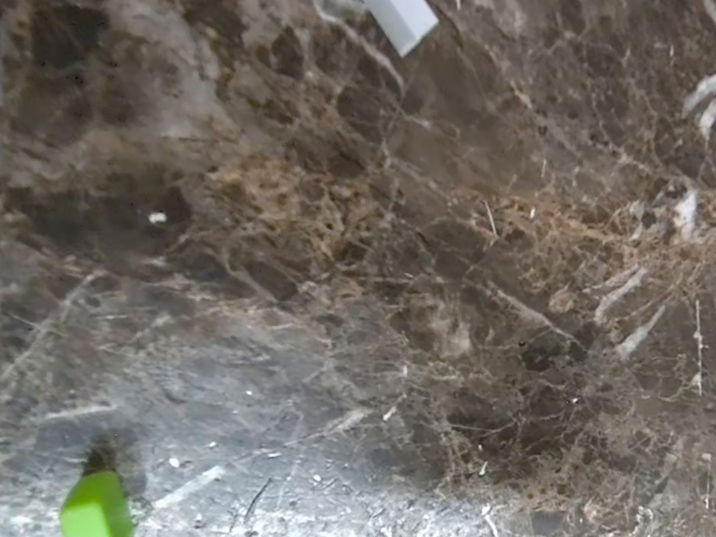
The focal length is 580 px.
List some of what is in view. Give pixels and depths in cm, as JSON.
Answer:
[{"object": "green cap", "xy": [95, 524], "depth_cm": 14.6}, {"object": "rounded white cap", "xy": [390, 4], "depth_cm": 14.2}]

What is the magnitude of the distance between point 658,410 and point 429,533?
3.56 inches

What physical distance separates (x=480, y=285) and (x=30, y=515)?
123 millimetres

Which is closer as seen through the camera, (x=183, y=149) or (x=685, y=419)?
(x=183, y=149)

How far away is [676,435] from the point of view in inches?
7.43

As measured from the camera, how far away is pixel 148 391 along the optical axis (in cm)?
16.1

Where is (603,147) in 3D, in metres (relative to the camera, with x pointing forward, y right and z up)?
(0.170, 0.075, 0.035)

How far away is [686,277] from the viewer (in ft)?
0.593

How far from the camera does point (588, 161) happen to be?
0.559 ft

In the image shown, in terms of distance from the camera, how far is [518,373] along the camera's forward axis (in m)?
0.176

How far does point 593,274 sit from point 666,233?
1.18 inches

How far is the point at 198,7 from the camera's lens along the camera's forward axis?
6.00 inches

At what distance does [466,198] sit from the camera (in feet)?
0.545

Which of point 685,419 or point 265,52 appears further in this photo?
point 685,419

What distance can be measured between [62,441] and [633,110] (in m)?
0.174

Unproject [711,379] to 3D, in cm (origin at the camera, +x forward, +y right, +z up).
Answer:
(18.8, 12.9, -3.7)

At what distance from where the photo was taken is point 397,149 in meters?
0.162
